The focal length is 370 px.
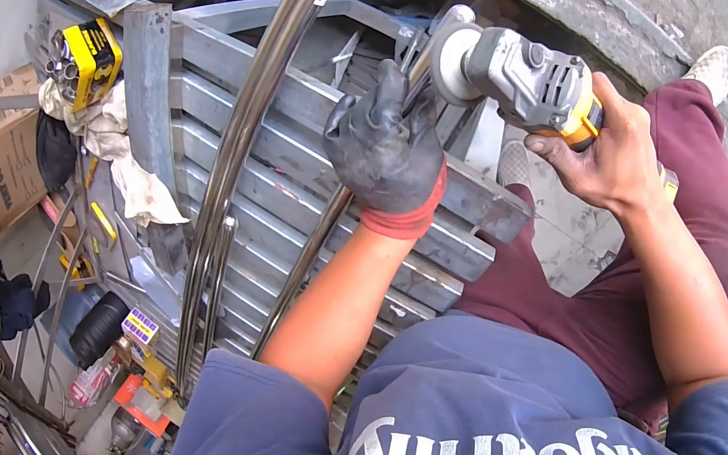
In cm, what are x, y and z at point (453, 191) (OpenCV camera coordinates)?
(9.7, -4.0, 39.2)

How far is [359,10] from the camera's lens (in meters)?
0.955

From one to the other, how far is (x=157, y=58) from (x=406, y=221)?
37.6cm

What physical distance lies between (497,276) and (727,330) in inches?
15.95

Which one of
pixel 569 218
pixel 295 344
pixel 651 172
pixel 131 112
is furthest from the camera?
pixel 569 218

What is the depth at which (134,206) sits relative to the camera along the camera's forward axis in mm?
464

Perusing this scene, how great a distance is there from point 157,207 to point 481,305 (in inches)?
20.16

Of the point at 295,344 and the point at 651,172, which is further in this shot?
the point at 295,344

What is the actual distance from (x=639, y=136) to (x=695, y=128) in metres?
0.431

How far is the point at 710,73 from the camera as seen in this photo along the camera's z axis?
462mm

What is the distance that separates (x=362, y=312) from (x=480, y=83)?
0.252 metres

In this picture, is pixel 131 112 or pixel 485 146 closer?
pixel 131 112

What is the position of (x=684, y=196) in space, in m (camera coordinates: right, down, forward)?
(0.451, -0.045, 0.372)

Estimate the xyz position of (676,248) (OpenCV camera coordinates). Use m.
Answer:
(0.288, 0.020, 0.250)

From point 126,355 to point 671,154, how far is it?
194.1 centimetres

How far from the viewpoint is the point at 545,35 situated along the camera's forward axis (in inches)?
36.24

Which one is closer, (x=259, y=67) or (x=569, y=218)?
(x=259, y=67)

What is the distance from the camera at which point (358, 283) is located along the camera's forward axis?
14.78 inches

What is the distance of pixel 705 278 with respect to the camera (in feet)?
0.780

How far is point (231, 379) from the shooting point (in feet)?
0.983

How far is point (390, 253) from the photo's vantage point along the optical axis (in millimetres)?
381

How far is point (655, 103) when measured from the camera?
527mm

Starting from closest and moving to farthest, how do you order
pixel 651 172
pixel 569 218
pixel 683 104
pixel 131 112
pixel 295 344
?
1. pixel 651 172
2. pixel 295 344
3. pixel 131 112
4. pixel 683 104
5. pixel 569 218
